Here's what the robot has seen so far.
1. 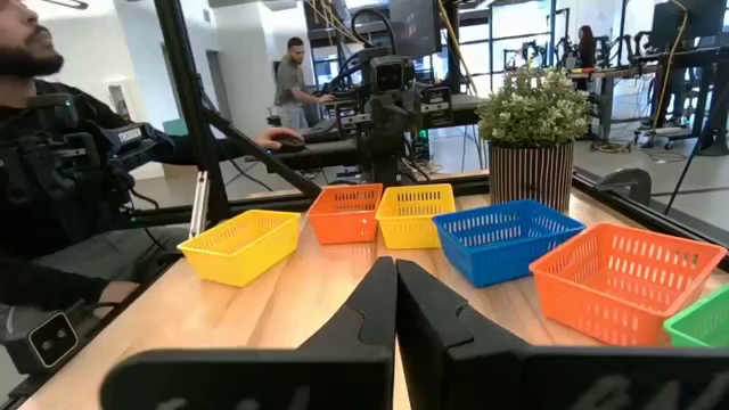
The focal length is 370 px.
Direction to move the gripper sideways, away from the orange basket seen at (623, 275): left.
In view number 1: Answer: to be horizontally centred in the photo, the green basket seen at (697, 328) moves left.
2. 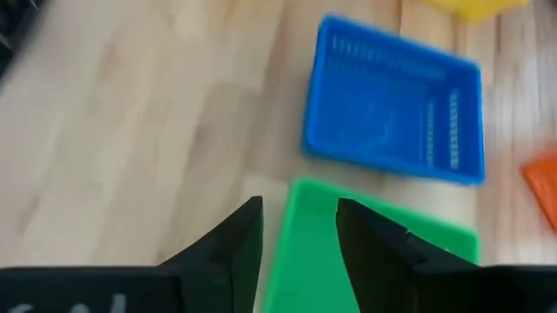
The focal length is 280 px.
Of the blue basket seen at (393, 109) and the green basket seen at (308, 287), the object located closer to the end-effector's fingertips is the green basket.
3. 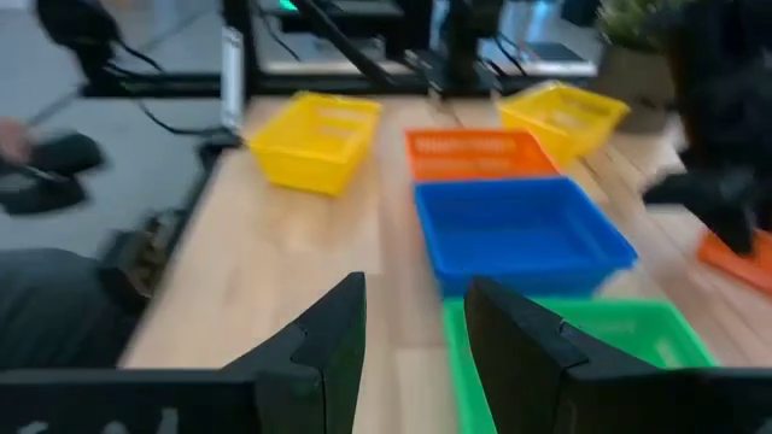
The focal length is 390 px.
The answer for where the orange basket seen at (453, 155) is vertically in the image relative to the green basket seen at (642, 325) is up.
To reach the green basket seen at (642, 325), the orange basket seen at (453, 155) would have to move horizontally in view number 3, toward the right.
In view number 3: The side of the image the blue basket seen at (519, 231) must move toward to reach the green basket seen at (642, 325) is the right.
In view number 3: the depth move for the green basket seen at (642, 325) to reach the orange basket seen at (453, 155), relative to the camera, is farther
